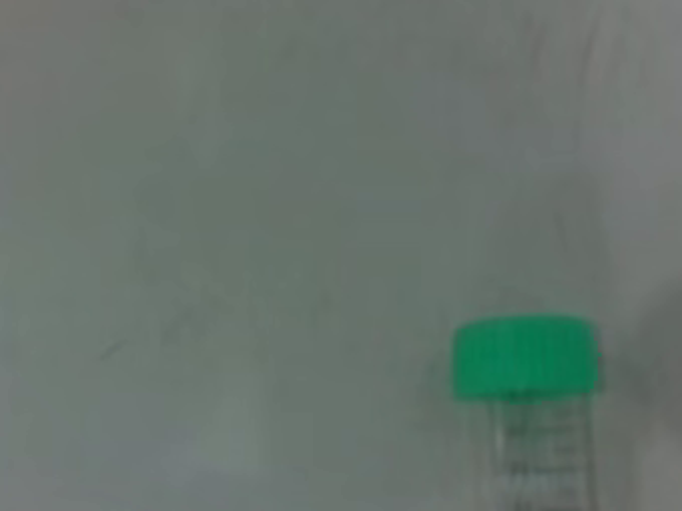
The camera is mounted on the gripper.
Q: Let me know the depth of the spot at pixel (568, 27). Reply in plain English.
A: I'd say 22.1 cm.
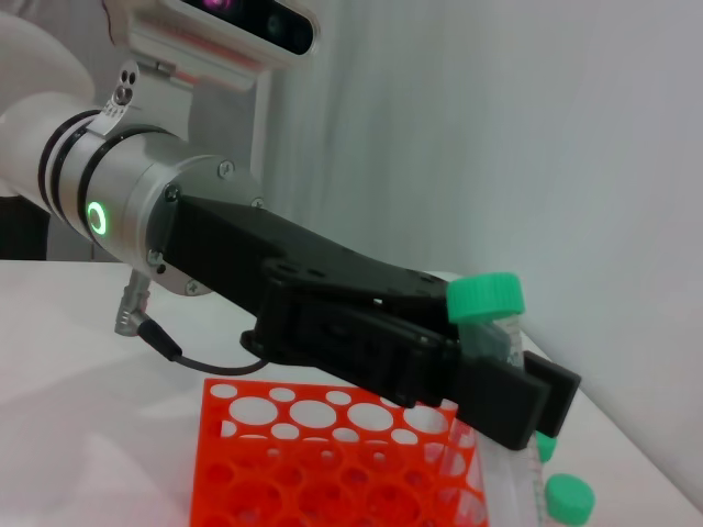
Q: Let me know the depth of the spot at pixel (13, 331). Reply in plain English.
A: I'd say 49.1 cm.
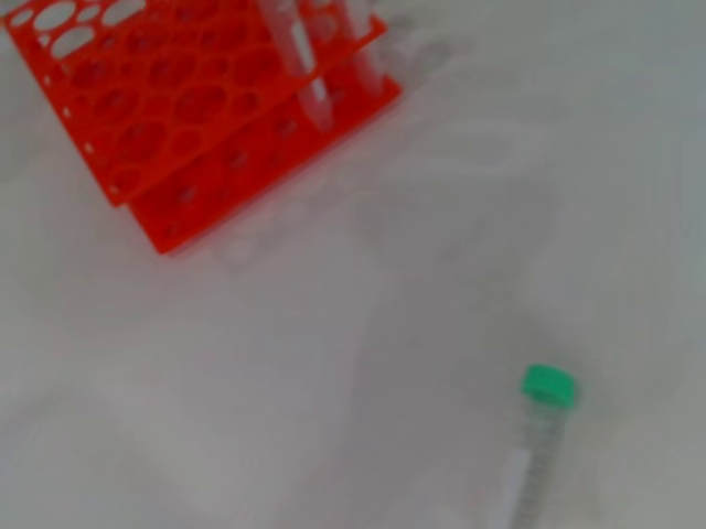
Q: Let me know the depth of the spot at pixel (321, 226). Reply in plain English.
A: I'd say 37.0 cm.
